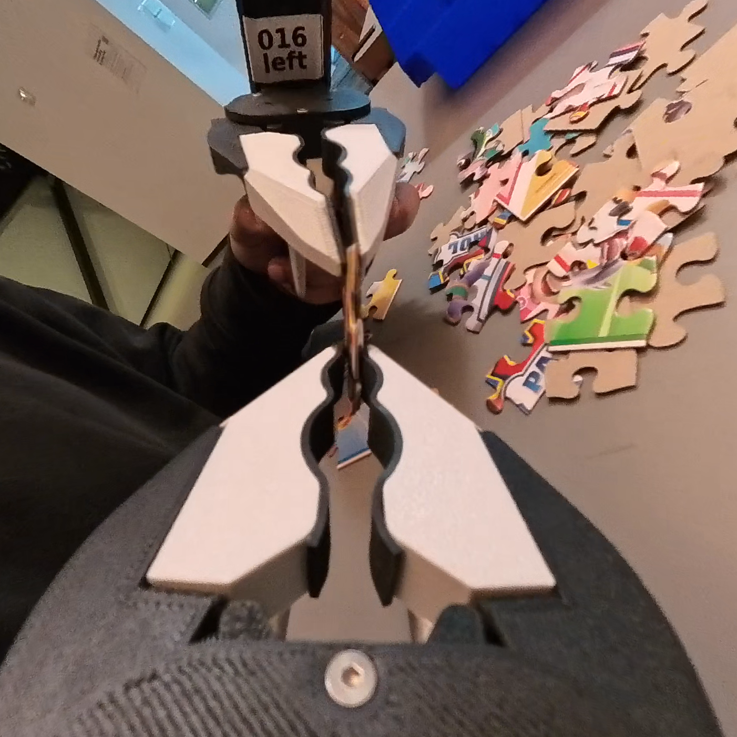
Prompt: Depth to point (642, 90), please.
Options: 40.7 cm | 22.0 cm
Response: 22.0 cm

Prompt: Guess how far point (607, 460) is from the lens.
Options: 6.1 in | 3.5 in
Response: 6.1 in

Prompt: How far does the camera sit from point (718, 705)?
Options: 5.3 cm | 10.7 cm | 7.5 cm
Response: 10.7 cm

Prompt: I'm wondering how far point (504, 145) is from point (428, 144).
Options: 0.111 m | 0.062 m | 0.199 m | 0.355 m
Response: 0.111 m

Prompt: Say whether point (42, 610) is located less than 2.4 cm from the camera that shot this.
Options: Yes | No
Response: No

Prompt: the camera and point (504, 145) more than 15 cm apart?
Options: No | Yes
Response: Yes

